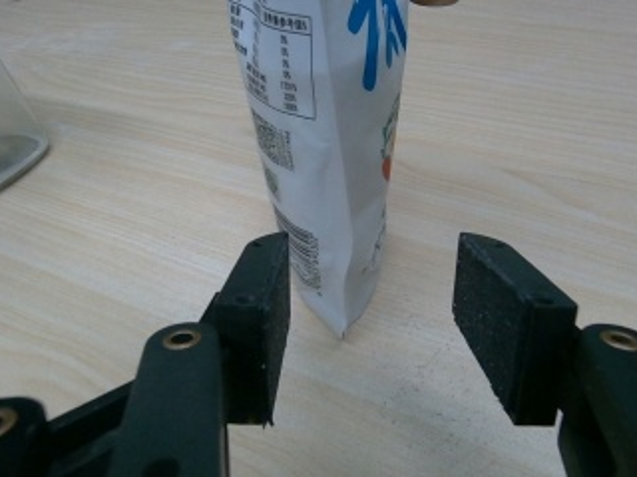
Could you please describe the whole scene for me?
A black two-jaw gripper reaches over a pale tabletop with a wood-grain pattern. Beyond the jaws is a white package with printed text, codes and blue markings, and part of a translucent object shows at the left edge. A small piece of something brownish is just visible at the top.
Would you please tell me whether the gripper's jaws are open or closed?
The jaws are open, with a wide gap between them.
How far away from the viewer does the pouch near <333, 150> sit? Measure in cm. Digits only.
12.0
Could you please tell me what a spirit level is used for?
A spirit level is used to check whether a surface is perfectly horizontal or vertical.
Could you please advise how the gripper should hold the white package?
Close the jaws gently on its sides, as the thin packaging could crumple if squeezed too hard.
